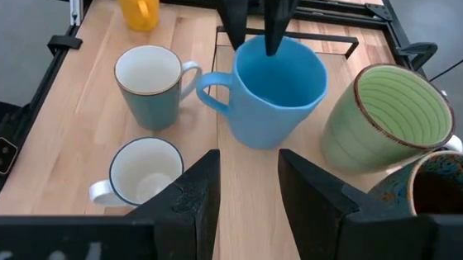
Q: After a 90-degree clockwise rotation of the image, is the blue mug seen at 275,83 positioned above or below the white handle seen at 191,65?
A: below
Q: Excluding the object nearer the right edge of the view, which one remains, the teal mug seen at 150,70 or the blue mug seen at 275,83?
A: the teal mug
